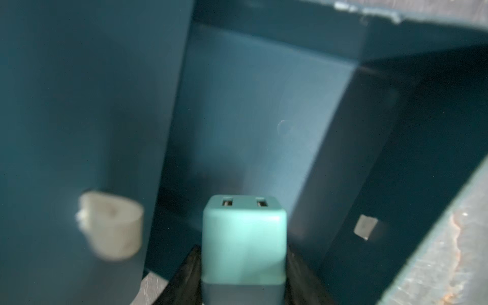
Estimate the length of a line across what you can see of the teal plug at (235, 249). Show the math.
True span ≈ 3.9 cm
Opposite edges: (201, 249), (286, 251)
Span in the image = √((286 - 201)² + (251 - 249)²) = 85 px
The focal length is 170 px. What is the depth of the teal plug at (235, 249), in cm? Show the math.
Depth = focal length · true span / span in the image = 170 · 3.9 / 85 = 7.8 cm
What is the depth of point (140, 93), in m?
0.06
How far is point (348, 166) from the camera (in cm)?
13.1
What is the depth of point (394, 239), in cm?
8.7
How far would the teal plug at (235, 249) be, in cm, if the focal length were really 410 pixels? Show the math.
Depth = focal length · true span / span in the image = 410 · 3.9 / 85 = 18.8 cm
